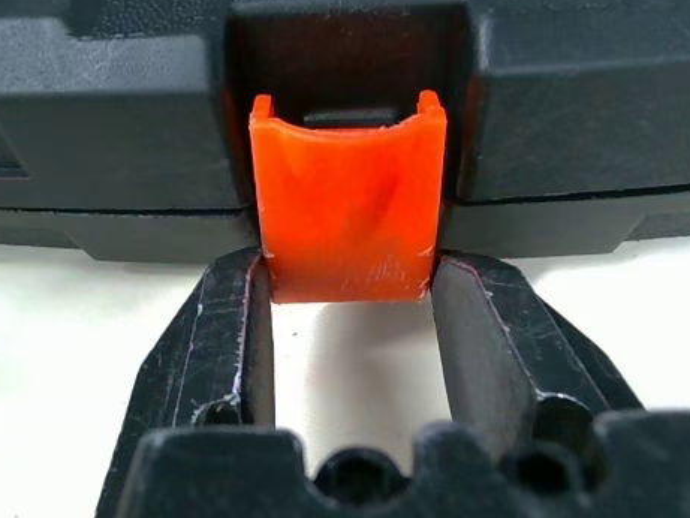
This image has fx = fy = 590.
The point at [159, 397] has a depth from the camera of 0.067 metres.
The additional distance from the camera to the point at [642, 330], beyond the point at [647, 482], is 0.069 metres.
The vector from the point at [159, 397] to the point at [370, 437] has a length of 0.059 metres.
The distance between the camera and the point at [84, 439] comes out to 0.116 metres.
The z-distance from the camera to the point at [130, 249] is 0.119 metres.
